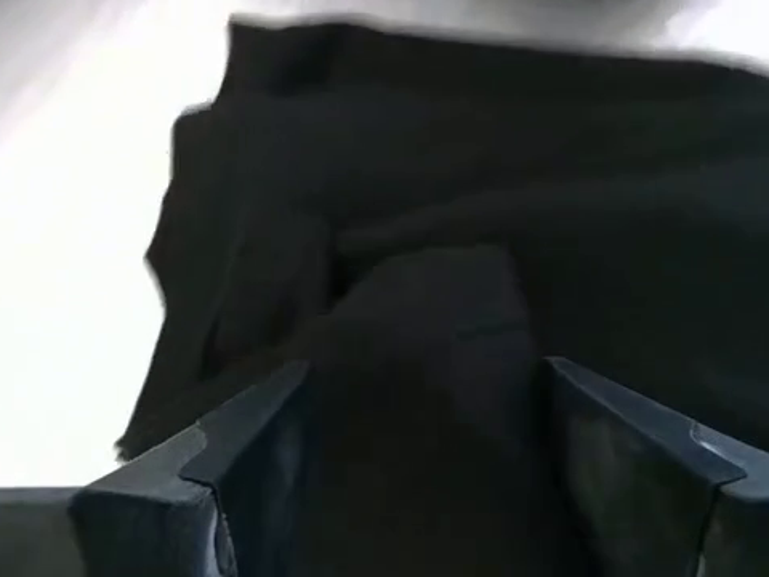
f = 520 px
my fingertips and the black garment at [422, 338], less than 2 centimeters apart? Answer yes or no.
yes

